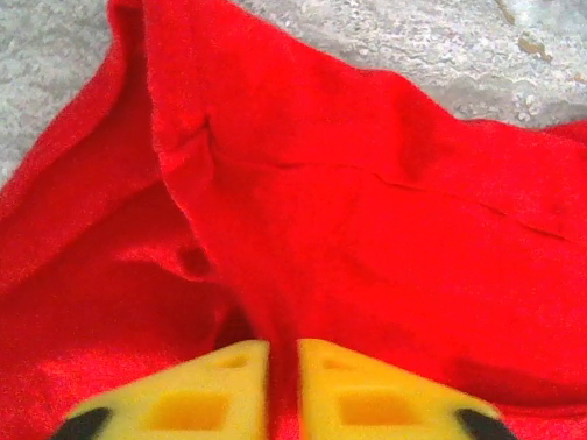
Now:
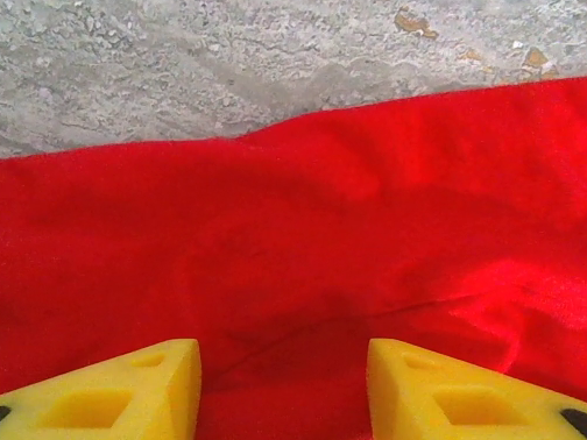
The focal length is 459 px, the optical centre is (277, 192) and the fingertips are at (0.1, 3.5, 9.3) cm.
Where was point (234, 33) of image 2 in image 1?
[382, 40]
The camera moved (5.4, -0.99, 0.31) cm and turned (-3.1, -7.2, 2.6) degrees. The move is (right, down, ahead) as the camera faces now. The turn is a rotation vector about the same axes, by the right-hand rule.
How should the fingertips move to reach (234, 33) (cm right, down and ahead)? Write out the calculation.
In image 1: (382, 40)
Lens distortion: small
Without the rotation = (382, 40) rotated by (3.1, 7.2, -2.6) degrees = (440, -1)
Shift in x = 440 - 234 = 206 px
Pixels from centre = 440 - 277 = 163 px
Depth = (focal length * move right - pixels from centre * move ahead) / shift = (459 * 5.4 - 163 * 0.31) / 206 = (2478.6 - 50.53) / 206 = 2428.07 / 206 = 11.8 cm
Right of the camera = (x - centre x) * depth / focal length = (234 - 277) * 11.8 / 459 = -1.1 cm
Down from the camera = (y - centre y) * depth / focal length = (33 - 192) * 11.8 / 459 = -4.1 cm
Offset = (right, down, depth) - fingertips = (-1.1, -4.1, 11.8) - (0.1, 3.5, 9.3) = (-1.2, -7.6, 2.5) cm
Would the fingertips close on that exact spot? no
